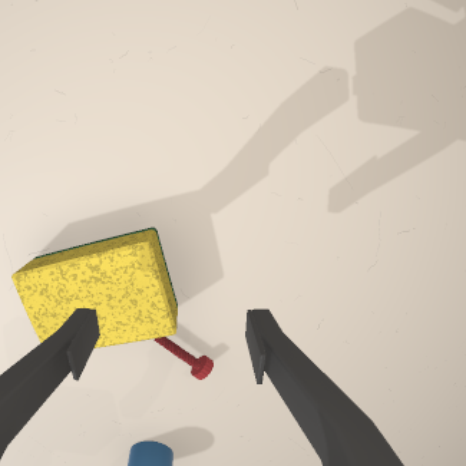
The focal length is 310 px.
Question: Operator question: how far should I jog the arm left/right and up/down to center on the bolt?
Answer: Move 1.5 cm to the right and 7.3 cm down.

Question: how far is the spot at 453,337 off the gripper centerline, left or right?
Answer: Estimate: 30.0 cm to the right.

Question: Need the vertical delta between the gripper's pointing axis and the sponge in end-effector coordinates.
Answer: Jog 0.4 cm up.

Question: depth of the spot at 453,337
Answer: Estimated at 24.3 cm.

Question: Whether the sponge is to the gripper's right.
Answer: no

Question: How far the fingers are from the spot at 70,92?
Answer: About 16.1 cm straight-line.

